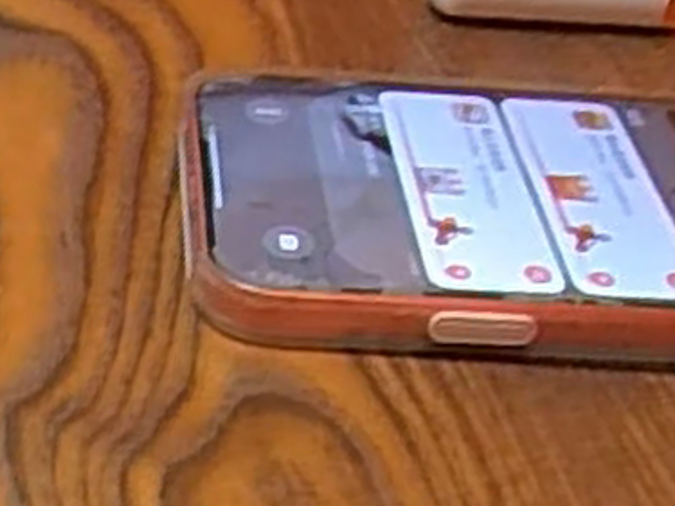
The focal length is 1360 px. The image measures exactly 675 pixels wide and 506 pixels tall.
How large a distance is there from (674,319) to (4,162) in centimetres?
13.6

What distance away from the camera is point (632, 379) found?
0.261 meters

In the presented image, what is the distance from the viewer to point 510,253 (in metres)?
0.264

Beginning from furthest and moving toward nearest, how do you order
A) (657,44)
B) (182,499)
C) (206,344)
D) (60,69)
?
(657,44)
(60,69)
(206,344)
(182,499)

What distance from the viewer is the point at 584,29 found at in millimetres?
373

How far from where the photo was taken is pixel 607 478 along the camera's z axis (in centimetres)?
23.9

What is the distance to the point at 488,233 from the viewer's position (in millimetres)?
269

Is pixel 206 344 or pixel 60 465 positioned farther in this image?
pixel 206 344

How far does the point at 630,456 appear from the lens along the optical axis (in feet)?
0.800

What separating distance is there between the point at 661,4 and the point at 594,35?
19 millimetres

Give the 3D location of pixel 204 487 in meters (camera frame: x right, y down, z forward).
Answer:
(-0.022, 0.038, 0.219)

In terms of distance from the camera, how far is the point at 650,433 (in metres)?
0.251

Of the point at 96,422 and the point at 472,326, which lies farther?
the point at 472,326

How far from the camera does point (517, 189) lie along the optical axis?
284 mm

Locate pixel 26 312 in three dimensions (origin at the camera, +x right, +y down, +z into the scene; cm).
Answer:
(-5.7, 1.1, 24.5)

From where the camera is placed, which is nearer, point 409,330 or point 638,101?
point 409,330

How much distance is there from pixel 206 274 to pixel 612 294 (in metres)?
0.076

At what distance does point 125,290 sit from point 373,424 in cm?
5.4

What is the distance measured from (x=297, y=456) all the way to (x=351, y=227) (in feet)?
0.178

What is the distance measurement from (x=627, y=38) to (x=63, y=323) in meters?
0.195

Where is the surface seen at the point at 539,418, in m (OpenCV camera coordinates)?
(0.036, 0.030, 0.248)

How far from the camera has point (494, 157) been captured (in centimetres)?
29.0

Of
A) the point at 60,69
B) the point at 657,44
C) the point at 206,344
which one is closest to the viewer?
the point at 206,344
